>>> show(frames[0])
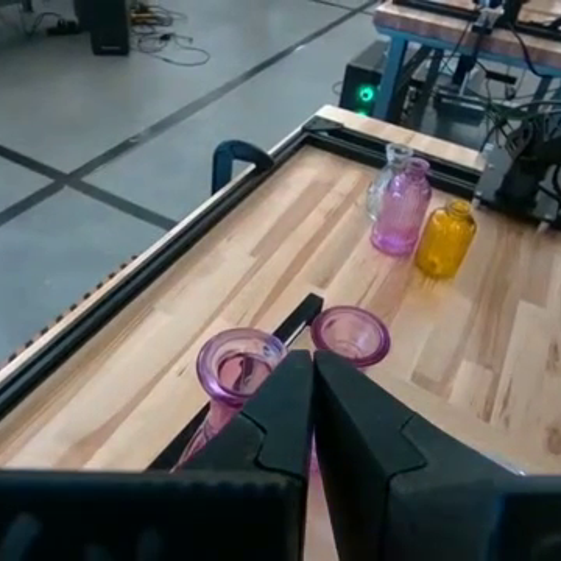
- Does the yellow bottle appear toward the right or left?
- right
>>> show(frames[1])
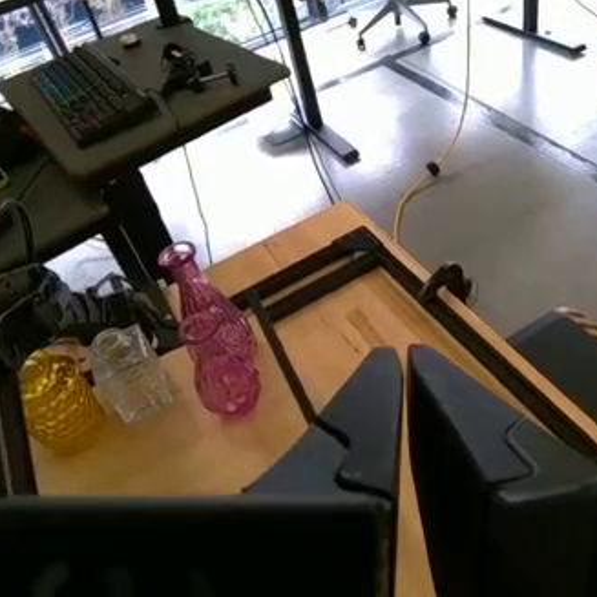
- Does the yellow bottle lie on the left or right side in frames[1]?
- left
